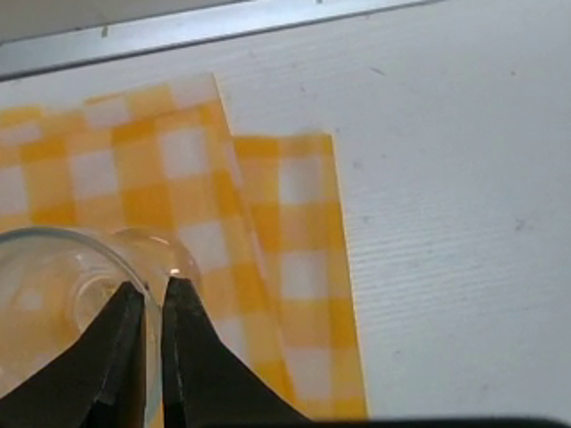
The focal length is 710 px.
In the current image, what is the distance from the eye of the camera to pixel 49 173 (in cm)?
37.4

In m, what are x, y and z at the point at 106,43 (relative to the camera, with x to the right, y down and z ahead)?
(-0.106, -0.101, 0.405)

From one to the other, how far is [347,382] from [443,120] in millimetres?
158

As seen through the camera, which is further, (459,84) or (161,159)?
(459,84)

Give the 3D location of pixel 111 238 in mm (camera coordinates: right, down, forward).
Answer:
(-94, 13, 372)

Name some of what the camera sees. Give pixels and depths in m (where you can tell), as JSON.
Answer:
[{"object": "clear stemmed glass", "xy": [4, 336]}, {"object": "metal strip", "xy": [323, 11], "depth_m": 0.424}, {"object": "cloth", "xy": [286, 284], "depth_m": 0.384}]

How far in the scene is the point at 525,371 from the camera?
0.401 metres

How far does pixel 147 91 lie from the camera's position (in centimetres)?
39.1

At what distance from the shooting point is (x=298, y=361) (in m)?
0.377

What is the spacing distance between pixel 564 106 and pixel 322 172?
0.149 m

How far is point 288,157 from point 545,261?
153 mm

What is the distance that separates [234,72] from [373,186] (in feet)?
0.335

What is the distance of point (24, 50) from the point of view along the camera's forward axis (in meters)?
0.397

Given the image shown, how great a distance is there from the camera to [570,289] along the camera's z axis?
1.353ft

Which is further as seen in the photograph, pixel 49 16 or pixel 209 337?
pixel 49 16

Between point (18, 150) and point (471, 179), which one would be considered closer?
point (18, 150)

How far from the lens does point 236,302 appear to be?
14.79 inches

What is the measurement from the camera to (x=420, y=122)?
0.416 m
